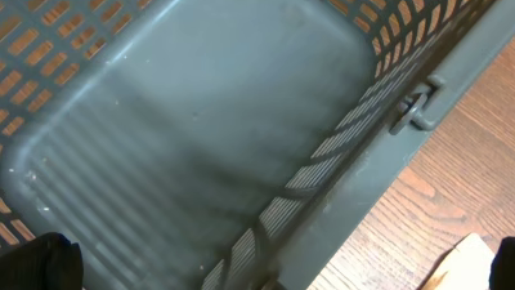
Question: How far forward along the approach axis does the grey basket at [186, 123] sit relative to the gripper's fingertips? [millimeters] Use a full sentence.
Answer: The approach depth from the fingertips to the grey basket at [186, 123] is about 313 mm.

Question: Would lining up on the grey basket at [186, 123] mean heading right? True or false?
Answer: False.

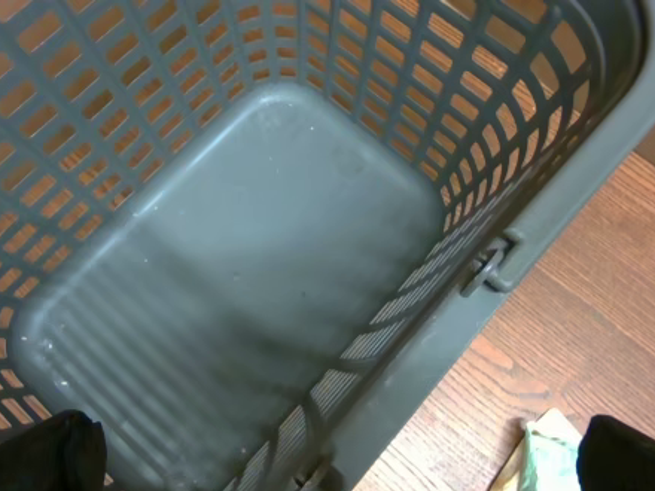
Question: How far forward along the approach axis does the basket at [567, 164] sit relative to the gripper's fingertips? [millimeters] Use a full sentence.
Answer: The approach depth from the fingertips to the basket at [567, 164] is about 87 mm.

Question: Would lining up on the basket at [567, 164] mean heading right? True or false?
Answer: True.

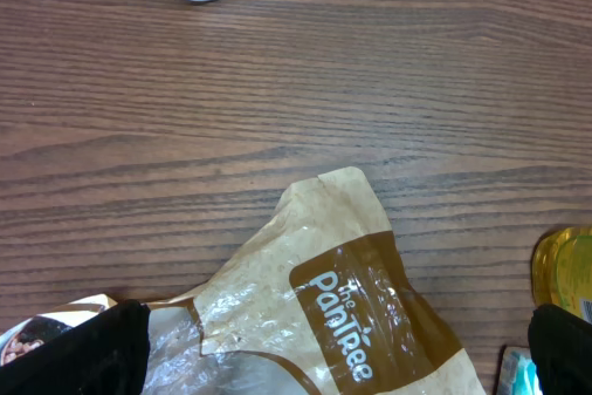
Question: How far forward along the approach axis does the crinkled brown bag at [352, 290] sit relative to the gripper's fingertips? [millimeters] Use a full sentence.
Answer: The approach depth from the fingertips to the crinkled brown bag at [352, 290] is about 70 mm.

